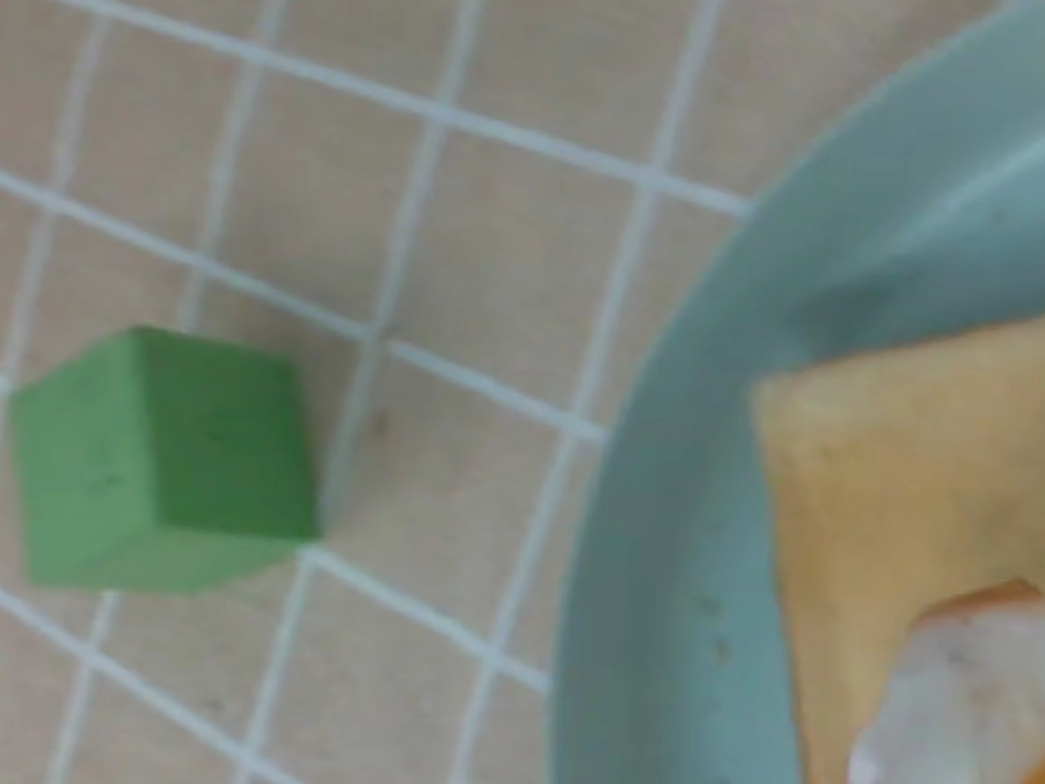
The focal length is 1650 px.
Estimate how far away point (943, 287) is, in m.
0.223
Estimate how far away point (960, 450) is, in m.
0.203
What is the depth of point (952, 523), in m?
0.202
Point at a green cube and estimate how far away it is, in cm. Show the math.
Position in the image: (161, 434)
Edge pixels: (17, 479), (307, 440)
Apparent size = sqrt((307 - 17)^2 + (479 - 440)^2) = 293 px
Actual size: about 4.9 cm
Depth = focal length * actual size / apparent size = 1650 * 4.9 / 293 = 27.6 cm
